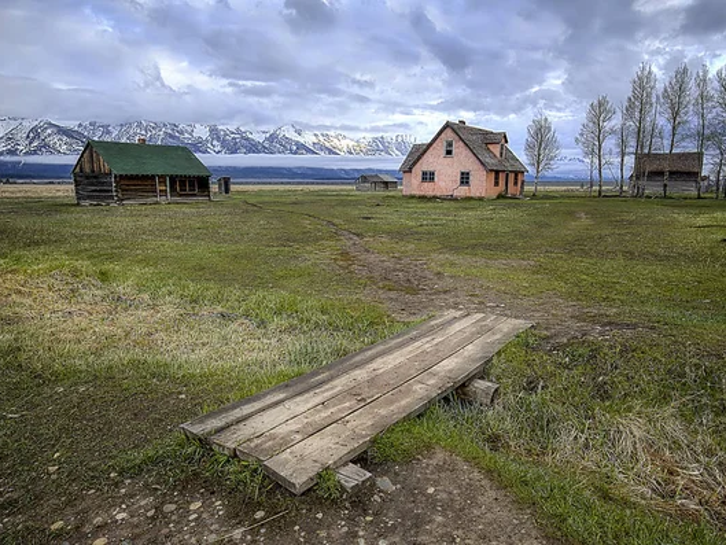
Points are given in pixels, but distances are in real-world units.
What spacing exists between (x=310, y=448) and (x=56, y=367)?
12.9 ft

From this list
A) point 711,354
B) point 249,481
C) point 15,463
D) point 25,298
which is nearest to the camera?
point 249,481

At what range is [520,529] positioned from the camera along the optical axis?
9.36 ft

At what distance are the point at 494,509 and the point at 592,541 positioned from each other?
0.55 m

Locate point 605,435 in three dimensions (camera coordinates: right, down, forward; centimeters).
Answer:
(216, 145, 440)

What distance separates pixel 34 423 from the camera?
14.7 ft

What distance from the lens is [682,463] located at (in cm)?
387

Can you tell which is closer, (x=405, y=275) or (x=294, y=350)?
(x=294, y=350)

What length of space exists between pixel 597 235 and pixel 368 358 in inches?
631

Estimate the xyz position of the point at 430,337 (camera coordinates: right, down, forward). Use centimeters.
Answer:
(80, 77, 590)

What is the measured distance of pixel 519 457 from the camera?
398 centimetres

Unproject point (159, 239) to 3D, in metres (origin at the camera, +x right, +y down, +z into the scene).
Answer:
(-7.17, -1.16, 17.73)

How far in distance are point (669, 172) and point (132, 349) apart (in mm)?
61790

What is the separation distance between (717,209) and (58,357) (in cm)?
3511

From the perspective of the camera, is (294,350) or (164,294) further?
(164,294)

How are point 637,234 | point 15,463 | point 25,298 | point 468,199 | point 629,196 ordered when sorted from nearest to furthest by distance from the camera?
point 15,463
point 25,298
point 637,234
point 468,199
point 629,196

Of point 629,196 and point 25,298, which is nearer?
point 25,298

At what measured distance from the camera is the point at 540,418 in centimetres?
479

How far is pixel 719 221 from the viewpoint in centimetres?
2210

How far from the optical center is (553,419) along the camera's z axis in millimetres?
4733

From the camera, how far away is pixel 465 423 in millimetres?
4441

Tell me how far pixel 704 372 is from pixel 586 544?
3.60 metres

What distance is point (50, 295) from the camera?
8.97 m
